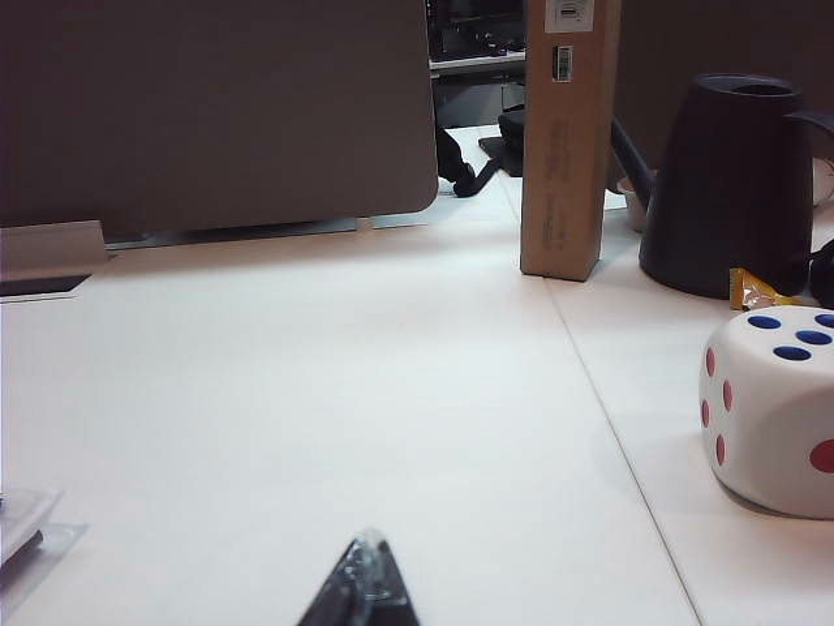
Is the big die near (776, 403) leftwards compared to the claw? No
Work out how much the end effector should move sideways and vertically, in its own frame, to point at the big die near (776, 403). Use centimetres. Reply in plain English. The in-plane displacement from the gripper axis to the big die near (776, 403) amounts to 16.7 cm right and 9.8 cm down.
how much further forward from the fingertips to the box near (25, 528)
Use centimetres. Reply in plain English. Counting only the direction the gripper points, the box near (25, 528) is ahead of the jaw tips by 13.7 cm.
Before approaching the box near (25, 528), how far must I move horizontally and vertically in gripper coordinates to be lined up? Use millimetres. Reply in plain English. In gripper coordinates, pointing the fingers straight at the box near (25, 528) calls for a shift of 201 mm left and 175 mm down.
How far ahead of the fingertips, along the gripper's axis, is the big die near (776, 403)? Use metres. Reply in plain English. Counting only the direction the gripper points, the big die near (776, 403) is ahead of the jaw tips by 0.153 m.
